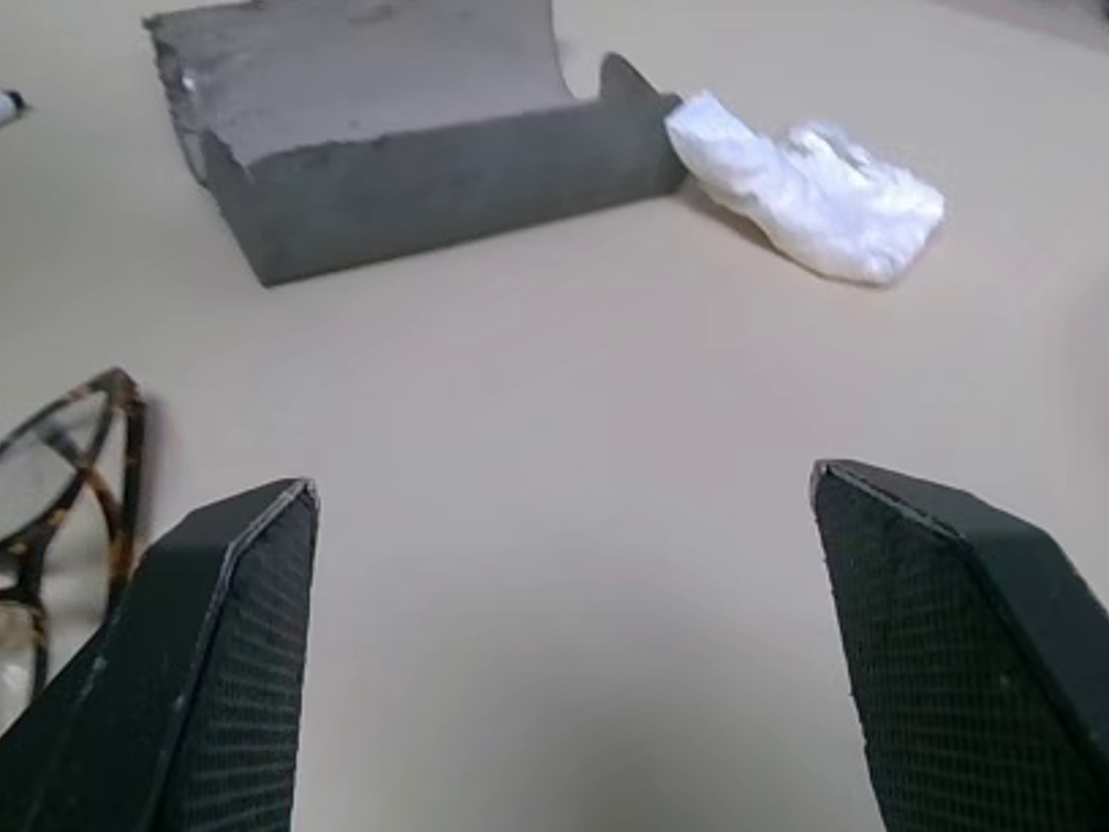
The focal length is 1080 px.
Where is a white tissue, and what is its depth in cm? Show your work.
Pixel: (838, 208)
Edges: (677, 109), (917, 257)
Size in pixels = sqrt((917 - 677)^2 + (257 - 109)^2) = 282 px
True size ≈ 8.8 cm
Depth = focal length * true size / size in pixels = 1080 * 8.8 / 282 = 33.7 cm
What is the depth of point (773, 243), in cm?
35.5
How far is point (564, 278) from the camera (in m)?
0.337
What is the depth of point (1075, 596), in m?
0.070
